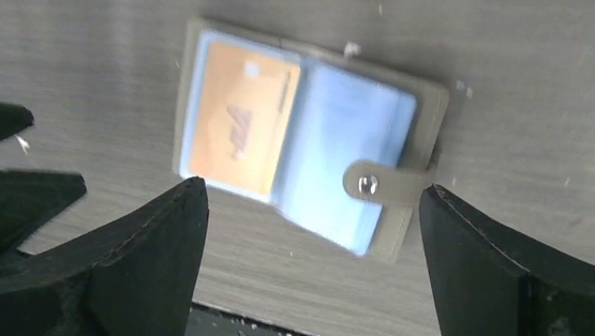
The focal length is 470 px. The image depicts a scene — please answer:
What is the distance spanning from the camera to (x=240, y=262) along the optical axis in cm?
32.9

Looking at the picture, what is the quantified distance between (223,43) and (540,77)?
0.173 metres

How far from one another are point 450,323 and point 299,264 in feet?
0.654

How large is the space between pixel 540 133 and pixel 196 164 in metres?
0.198

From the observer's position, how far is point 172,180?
332 millimetres

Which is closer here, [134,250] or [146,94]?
[134,250]

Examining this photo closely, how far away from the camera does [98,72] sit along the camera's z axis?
1.084 feet

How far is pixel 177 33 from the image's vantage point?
11.71 inches

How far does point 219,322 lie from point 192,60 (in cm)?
19.1

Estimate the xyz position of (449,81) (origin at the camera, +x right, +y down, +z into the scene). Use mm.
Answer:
(81, -46, 241)

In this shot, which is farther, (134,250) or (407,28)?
(407,28)

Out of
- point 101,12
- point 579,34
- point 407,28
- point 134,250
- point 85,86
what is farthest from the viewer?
point 85,86

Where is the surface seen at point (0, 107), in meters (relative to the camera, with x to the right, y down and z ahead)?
(-0.170, -0.035, 0.272)

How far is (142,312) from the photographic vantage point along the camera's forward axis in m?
0.101

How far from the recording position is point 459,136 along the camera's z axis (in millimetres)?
247

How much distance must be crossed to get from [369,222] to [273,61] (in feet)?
0.352

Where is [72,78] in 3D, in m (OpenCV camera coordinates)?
(-0.163, -0.065, 0.341)

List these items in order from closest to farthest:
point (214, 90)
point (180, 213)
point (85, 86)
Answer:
point (180, 213)
point (214, 90)
point (85, 86)

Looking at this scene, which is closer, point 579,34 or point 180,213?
point 180,213

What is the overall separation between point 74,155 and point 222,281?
0.491 feet

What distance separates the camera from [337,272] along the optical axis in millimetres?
301

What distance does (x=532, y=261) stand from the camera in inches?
3.26

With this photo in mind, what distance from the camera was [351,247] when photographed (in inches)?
10.93
